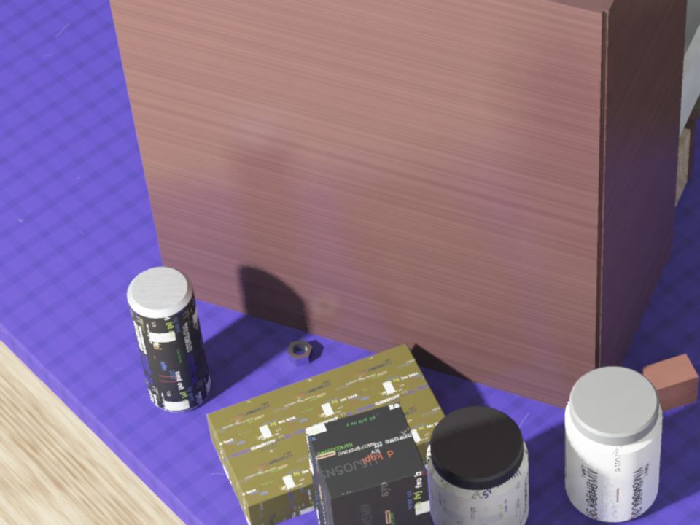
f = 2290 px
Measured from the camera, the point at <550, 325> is 1.82 m away.
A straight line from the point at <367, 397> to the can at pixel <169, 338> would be 0.17 m long.
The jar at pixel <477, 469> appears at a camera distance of 1.74 m.
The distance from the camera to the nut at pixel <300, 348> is 1.95 m.
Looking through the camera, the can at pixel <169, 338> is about 1.84 m away.
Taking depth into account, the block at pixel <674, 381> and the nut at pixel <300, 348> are 0.32 m apart.
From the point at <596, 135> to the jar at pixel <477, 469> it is 0.28 m.
